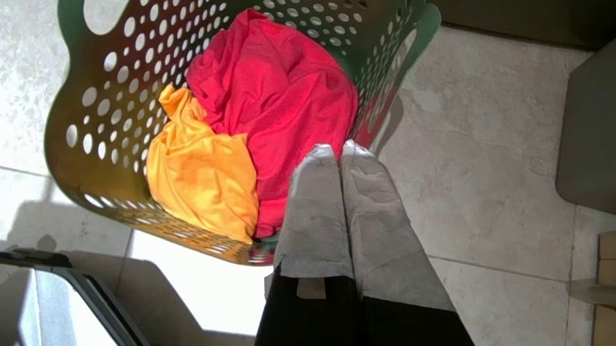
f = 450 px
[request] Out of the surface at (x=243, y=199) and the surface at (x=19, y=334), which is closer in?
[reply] The surface at (x=19, y=334)
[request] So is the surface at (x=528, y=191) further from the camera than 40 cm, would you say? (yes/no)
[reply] Yes
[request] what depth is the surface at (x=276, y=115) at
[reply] 54.3 cm
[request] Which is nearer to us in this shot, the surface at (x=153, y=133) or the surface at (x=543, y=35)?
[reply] The surface at (x=153, y=133)
